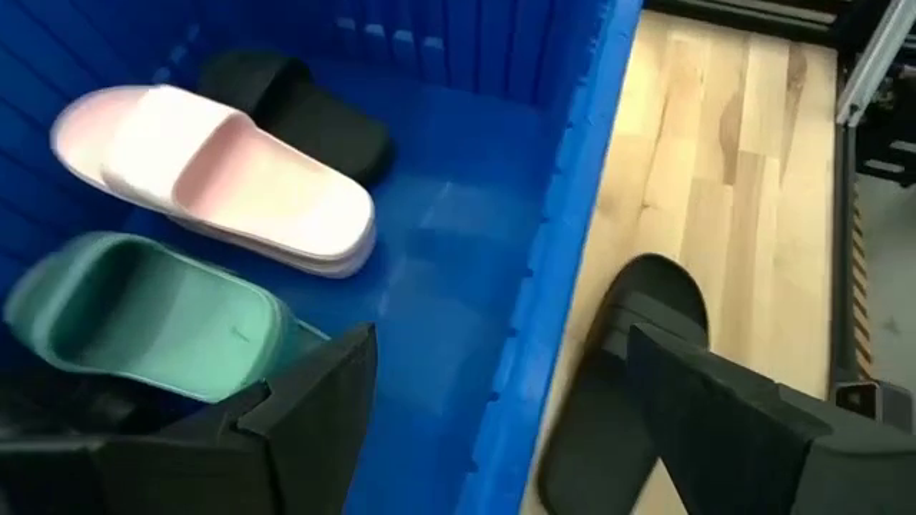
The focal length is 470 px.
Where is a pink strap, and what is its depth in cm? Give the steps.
Position in the image: (173, 120)
Edges: (129, 196), (197, 96)
Apparent size = sqrt((197 - 129)^2 + (196 - 96)^2) = 121 px
Actual size: about 9.5 cm
Distance from the camera = focal length * actual size / apparent size = 470 * 9.5 / 121 = 36.9 cm
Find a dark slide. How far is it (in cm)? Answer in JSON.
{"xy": [252, 79], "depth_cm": 45.0}
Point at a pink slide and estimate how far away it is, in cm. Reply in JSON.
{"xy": [161, 145], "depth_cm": 34.6}
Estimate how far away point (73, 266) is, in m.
0.313
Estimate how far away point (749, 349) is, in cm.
41.3
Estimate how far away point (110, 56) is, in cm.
40.1
